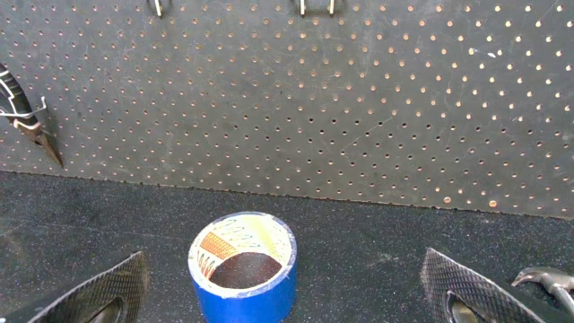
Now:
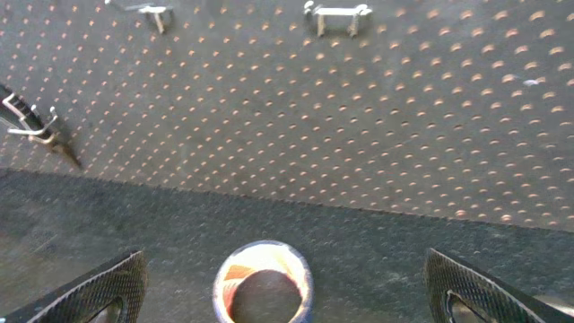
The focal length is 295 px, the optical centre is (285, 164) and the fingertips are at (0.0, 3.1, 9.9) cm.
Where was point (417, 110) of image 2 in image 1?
[394, 86]
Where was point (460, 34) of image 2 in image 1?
[424, 11]
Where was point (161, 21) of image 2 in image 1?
[160, 5]
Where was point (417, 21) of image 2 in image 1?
out of view
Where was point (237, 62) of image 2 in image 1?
[227, 43]
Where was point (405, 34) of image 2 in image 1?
[377, 12]
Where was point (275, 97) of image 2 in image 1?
[261, 78]
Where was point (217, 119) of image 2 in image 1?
[205, 103]
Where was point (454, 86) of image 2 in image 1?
[425, 60]
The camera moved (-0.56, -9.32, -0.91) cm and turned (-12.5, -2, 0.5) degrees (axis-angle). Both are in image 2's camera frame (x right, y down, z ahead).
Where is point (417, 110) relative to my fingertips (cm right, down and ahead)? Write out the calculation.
Match in image 1: (394, 86)
Lens distortion: small
With the camera's turn undone = (394, 86) rotated by (12.5, 2, -0.5) degrees = (415, 9)
Shift in y = 9 - 110 = -101 px
Pixels from centre = 9 - 164 = -155 px
Depth = (focal length * move down - pixels from centre * move ahead) / shift = (295 * (-9.32) - (-155) * (-0.91)) / (-101) = (-2749.4 - 141.05) / (-101) = -2890.45 / (-101) = 28.6 cm
Right of the camera = (x - centre x) * depth / focal length = (417 - 285) * 28.6 / 295 = 12.8 cm
Down from the camera = (y - centre y) * depth / focal length = (110 - 164) * 28.6 / 295 = -5.2 cm
Offset = (right, down, depth) - fingertips = (12.8, -5.2, 28.6) - (0.0, 3.1, 9.9) = (12.8, -8.3, 18.7) cm
Between the fingers? no
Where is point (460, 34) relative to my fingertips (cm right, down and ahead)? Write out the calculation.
Match in image 1: (424, 11)
Lens distortion: small
With the camera's turn undone = (424, 11) rotated by (12.5, 2, -0.5) degrees = (459, -89)
Shift in y = -89 - 34 = -123 px
Pixels from centre = -89 - 164 = -253 px
Depth = (focal length * move down - pixels from centre * move ahead) / shift = (295 * (-9.32) - (-253) * (-0.91)) / (-123) = (-2749.4 - 230.23) / (-123) = -2979.63 / (-123) = 24.2 cm
Right of the camera: about 14.5 cm
Down from the camera: about -10.8 cm
Offset = (right, down, depth) - fingertips = (14.5, -10.8, 24.2) - (0.0, 3.1, 9.9) = (14.5, -13.9, 14.3) cm
Between the fingers? no
